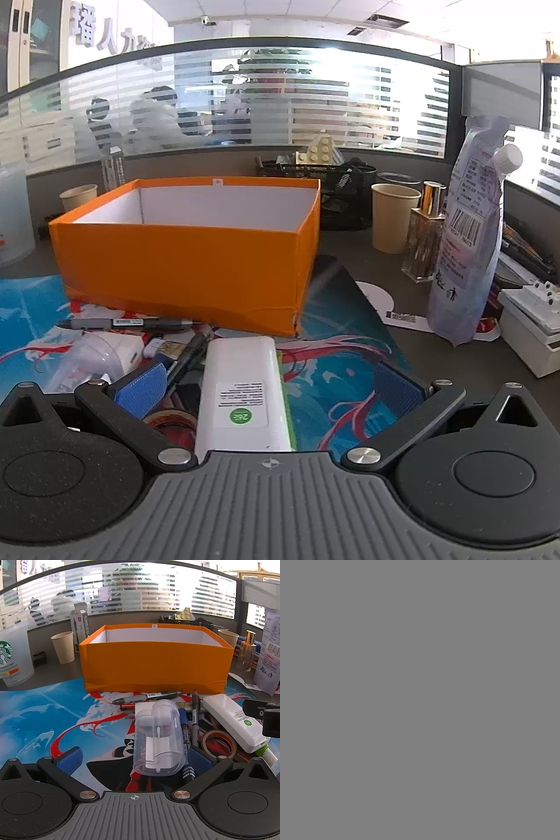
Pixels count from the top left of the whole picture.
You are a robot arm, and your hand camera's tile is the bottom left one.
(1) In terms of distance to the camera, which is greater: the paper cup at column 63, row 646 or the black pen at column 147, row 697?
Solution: Looking at the paper cup at column 63, row 646 and the black pen at column 147, row 697, the one further back is the paper cup.
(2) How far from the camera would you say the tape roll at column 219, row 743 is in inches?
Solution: Measured from the camera, the tape roll at column 219, row 743 is 8.2 in away.
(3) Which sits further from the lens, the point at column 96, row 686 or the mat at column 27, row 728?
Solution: As for the mat at column 27, row 728 and the point at column 96, row 686, the farther away is the point at column 96, row 686.
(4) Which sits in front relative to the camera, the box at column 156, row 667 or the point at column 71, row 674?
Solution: In the depth comparison of the box at column 156, row 667 and the point at column 71, row 674, the closer one is the box at column 156, row 667.
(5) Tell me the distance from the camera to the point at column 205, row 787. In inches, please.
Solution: From where the picture was taken, the point at column 205, row 787 is about 2.4 in away.
